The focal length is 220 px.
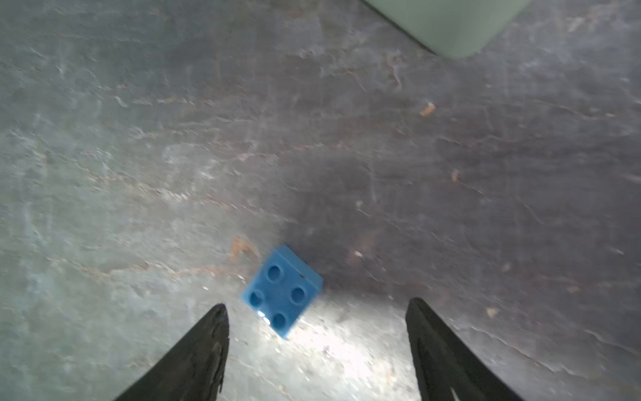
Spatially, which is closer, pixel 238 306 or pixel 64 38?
pixel 238 306

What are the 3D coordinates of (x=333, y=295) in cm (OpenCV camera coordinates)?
(1.1, 5.7, 13.7)

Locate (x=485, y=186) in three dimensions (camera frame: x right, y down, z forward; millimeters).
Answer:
(98, -4, 129)

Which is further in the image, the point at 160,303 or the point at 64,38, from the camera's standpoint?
the point at 64,38

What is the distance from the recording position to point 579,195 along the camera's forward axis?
0.404 feet

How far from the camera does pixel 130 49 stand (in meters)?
0.17

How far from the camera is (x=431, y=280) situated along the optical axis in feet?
0.43

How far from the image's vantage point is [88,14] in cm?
17.1

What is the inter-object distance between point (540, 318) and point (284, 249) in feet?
0.47

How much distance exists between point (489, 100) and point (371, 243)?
10.4 centimetres

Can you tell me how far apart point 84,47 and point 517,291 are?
33.0 cm

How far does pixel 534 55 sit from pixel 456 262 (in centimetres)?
12.1

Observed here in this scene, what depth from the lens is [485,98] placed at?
13.2 centimetres

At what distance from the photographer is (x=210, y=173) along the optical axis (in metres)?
0.15

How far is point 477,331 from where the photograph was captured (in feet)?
0.41

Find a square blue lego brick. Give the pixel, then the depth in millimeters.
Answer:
(282, 291), 121 millimeters

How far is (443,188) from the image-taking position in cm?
13.2
